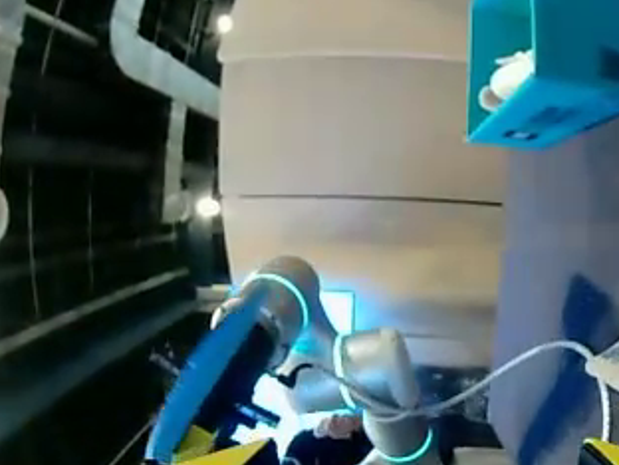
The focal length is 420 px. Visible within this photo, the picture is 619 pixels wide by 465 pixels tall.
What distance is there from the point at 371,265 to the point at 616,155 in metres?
1.692

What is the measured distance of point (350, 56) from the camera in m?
1.804

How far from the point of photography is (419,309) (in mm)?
2085

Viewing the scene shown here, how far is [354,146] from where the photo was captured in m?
1.929

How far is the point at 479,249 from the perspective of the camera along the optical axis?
1935mm

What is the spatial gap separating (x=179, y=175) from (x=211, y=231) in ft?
3.691

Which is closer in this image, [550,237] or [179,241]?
[550,237]

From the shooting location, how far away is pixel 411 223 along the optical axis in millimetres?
1974

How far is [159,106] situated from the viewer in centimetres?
654.2

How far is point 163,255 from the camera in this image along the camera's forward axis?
22.422 ft

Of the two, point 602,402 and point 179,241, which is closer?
point 602,402

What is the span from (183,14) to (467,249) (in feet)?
21.398

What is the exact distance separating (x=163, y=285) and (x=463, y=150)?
5912mm

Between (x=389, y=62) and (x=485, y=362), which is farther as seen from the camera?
(x=485, y=362)

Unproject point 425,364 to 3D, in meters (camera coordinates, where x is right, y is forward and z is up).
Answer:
(0.630, 2.167, -0.732)

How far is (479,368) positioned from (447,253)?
0.732 metres

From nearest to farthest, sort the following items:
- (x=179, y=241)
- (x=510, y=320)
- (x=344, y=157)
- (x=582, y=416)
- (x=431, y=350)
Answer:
(x=582, y=416)
(x=510, y=320)
(x=344, y=157)
(x=431, y=350)
(x=179, y=241)

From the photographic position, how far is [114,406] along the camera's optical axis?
18.809 feet

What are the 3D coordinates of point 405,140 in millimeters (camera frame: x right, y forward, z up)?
(427, 1871, 433)

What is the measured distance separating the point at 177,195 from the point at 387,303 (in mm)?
5683

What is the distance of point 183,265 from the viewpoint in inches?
283.18

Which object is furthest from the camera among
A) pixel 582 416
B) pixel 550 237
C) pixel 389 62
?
pixel 389 62

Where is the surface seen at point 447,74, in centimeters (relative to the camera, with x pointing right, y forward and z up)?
(58.0, 174.2, 73.8)
